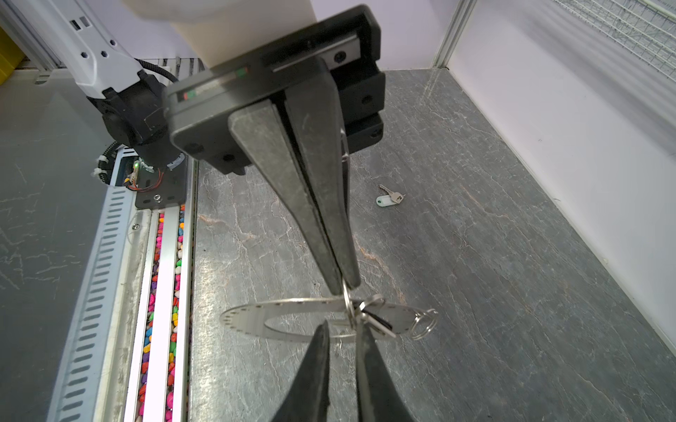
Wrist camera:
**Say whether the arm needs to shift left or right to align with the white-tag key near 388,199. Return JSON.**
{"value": "right"}

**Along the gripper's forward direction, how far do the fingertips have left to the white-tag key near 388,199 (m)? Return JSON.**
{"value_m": 0.351}

